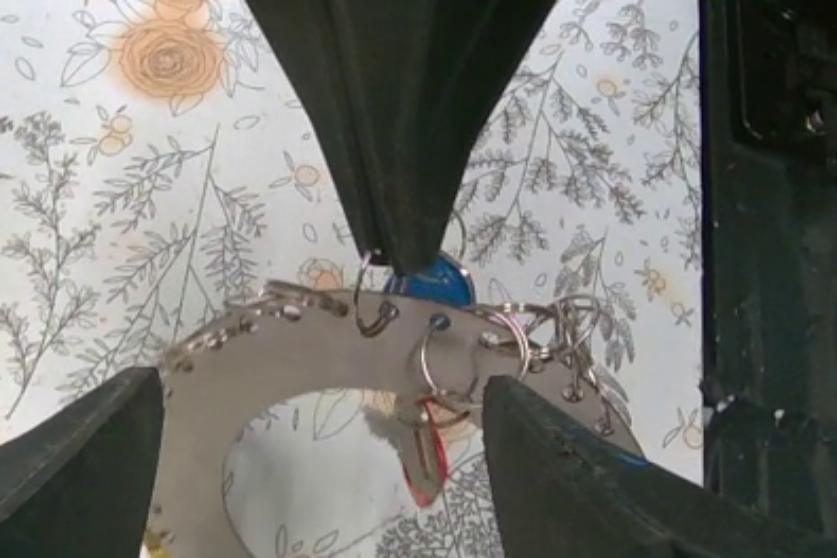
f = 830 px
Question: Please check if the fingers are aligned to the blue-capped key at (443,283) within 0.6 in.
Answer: nope

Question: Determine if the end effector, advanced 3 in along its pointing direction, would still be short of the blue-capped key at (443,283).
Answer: nope

